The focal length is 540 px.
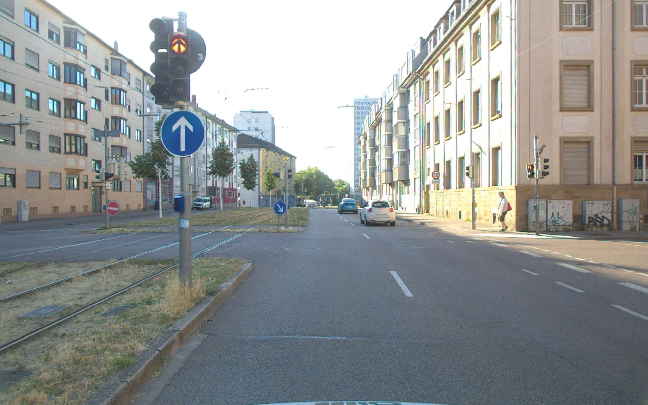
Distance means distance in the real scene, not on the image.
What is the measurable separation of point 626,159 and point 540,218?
4943mm

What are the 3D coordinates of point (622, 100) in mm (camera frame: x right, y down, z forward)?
(13538, -4336, 25204)

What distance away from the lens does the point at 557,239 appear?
20450 mm

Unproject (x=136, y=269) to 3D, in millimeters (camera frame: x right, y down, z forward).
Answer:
(-4053, 1411, 11431)

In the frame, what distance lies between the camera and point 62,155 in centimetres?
4415

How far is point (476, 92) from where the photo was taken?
3185 centimetres

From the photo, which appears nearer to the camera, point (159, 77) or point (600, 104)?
point (159, 77)

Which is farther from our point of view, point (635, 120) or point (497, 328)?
point (635, 120)

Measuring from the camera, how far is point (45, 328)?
609 centimetres

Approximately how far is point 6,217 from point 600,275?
121 feet

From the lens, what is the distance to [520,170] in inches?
994

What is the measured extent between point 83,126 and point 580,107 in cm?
3876

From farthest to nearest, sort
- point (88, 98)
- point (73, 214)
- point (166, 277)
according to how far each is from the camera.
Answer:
point (88, 98)
point (73, 214)
point (166, 277)

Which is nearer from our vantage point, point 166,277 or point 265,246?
point 166,277

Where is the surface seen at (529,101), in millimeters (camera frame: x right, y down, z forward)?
(9234, -4293, 25214)

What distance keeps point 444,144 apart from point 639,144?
14771 millimetres

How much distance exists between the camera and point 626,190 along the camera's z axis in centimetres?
2518

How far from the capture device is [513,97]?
2565 centimetres

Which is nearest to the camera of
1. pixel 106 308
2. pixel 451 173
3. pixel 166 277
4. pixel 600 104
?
pixel 106 308

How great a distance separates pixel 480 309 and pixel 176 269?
6.21 meters

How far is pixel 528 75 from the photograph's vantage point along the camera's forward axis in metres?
25.2

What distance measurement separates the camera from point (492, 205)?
93.1ft

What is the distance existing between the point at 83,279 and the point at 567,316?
26.5 ft
